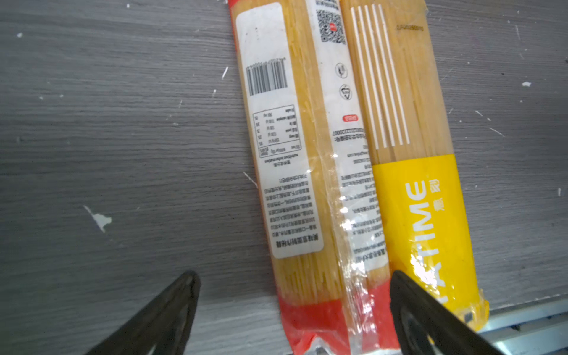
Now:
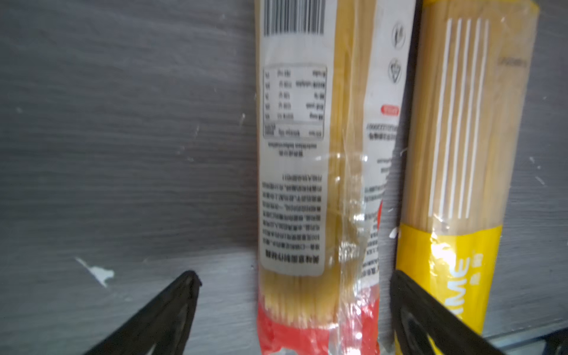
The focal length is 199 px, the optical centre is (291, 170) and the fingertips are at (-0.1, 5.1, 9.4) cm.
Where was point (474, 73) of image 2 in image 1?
[380, 37]
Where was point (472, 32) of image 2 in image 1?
[371, 12]
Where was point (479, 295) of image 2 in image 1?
[450, 221]
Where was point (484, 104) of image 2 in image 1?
[395, 56]
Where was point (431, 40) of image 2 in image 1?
[345, 24]
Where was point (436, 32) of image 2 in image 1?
[347, 17]
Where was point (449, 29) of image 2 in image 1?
[353, 13]
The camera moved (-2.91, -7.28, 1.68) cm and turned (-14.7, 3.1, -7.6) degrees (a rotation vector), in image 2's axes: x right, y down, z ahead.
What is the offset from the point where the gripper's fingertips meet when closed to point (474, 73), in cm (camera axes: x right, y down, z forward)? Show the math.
Match in image 1: (380, 37)
Lens distortion: small
Corrected for the turn = (380, 37) rotated by (14.7, -3.1, 7.6) degrees = (410, -32)
Disparity in y = -32 - 73 = -105 px
Pixels from centre = -32 - 170 = -202 px
Depth = (focal length * move down - pixels from centre * move ahead) / disparity = (199 * (-7.28) - (-202) * 1.68) / (-105) = (-1448.72 - (-339.36)) / (-105) = -1109.36 / (-105) = 10.6 cm
Right of the camera ~ 9.8 cm
Down from the camera ~ -4.8 cm
From the fingertips = (right, down, depth) - fingertips = (9.8, -4.8, 10.6) - (-0.1, 5.1, 9.4) = (9.9, -9.9, 1.2) cm
Between the fingers? no
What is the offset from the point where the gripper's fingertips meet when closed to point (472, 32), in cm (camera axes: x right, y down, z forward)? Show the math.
Match in image 1: (371, 12)
Lens distortion: small, but non-square pixels can throw off triangulation
Estimated depth ~ 11.1 cm
Right of the camera ~ 10.2 cm
Down from the camera ~ -7.2 cm
From the fingertips = (right, down, depth) - fingertips = (10.2, -7.2, 11.1) - (-0.1, 5.1, 9.4) = (10.3, -12.3, 1.7) cm
Between the fingers? no
